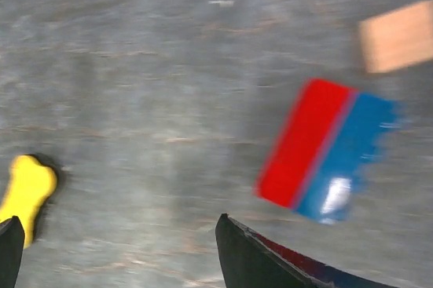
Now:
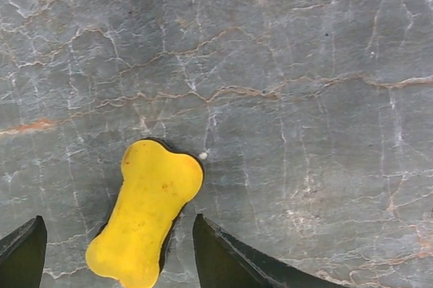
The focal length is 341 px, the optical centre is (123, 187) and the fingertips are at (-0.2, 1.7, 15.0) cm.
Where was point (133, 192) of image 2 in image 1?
[17, 186]
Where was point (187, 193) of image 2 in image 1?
[47, 191]
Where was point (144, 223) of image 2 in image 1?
[22, 206]
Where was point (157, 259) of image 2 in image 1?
[31, 230]
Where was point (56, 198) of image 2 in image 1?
out of view
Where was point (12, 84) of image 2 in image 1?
out of view
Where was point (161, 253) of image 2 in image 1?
[33, 227]
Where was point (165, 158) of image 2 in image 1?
[35, 167]
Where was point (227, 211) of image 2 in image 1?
[77, 206]
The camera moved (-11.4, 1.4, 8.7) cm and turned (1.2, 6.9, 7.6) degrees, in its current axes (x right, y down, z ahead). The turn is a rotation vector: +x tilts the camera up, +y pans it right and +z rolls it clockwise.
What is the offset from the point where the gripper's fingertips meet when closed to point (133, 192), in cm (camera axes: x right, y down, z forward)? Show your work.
Same point in image 1: (17, 186)
Lens distortion: small
Without the rotation = (17, 186) rotated by (-1.2, -6.9, -7.6) degrees = (-29, 211)
Disparity in x = -29 − 133 = -162 px
Pixels from centre = -29 − 123 = -152 px
Depth = (focal length × move right − pixels from centre × move ahead) ÷ disparity = (341 × (-11.4) − (-152) × 8.7) ÷ (-162) = (-3887.4 − (-1322.4)) ÷ (-162) = -2565 ÷ (-162) = 15.8 cm
Right of the camera = (x − centre x) × depth ÷ focal length = (133 − 123) × 15.8 ÷ 341 = 0.5 cm
Down from the camera = (y − centre y) × depth ÷ focal length = (192 − 187) × 15.8 ÷ 341 = 0.2 cm
From the fingertips = (right, down, depth) − fingertips = (0.5, 0.2, 15.8) − (-0.2, 1.7, 15.0) = (0.7, -1.5, 0.8) cm
Between the fingers? no
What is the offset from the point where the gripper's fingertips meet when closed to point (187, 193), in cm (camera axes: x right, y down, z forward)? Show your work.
Same point in image 1: (47, 191)
Lens distortion: small
Without the rotation = (47, 191) rotated by (-1.2, -6.9, -7.6) degrees = (4, 212)
Disparity in x = 4 − 187 = -183 px
Pixels from centre = 4 − 123 = -119 px
Depth = (focal length × move right − pixels from centre × move ahead) ÷ disparity = (341 × (-11.4) − (-119) × 8.7) ÷ (-183) = (-3887.4 − (-1035.3)) ÷ (-183) = -2852.1 ÷ (-183) = 15.6 cm
Right of the camera = (x − centre x) × depth ÷ focal length = (187 − 123) × 15.6 ÷ 341 = 2.9 cm
Down from the camera = (y − centre y) × depth ÷ focal length = (193 − 187) × 15.6 ÷ 341 = 0.3 cm
From the fingertips = (right, down, depth) − fingertips = (2.9, 0.3, 15.6) − (-0.2, 1.7, 15.0) = (3.1, -1.4, 0.6) cm
Between the fingers? maybe
